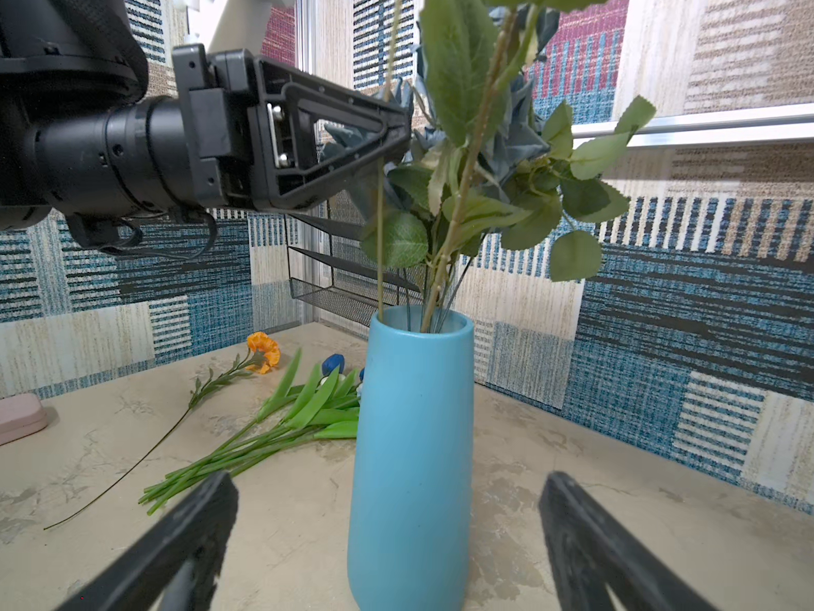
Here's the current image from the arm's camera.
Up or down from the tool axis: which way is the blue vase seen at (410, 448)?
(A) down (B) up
(A)
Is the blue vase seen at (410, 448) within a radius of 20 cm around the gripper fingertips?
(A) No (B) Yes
(B)
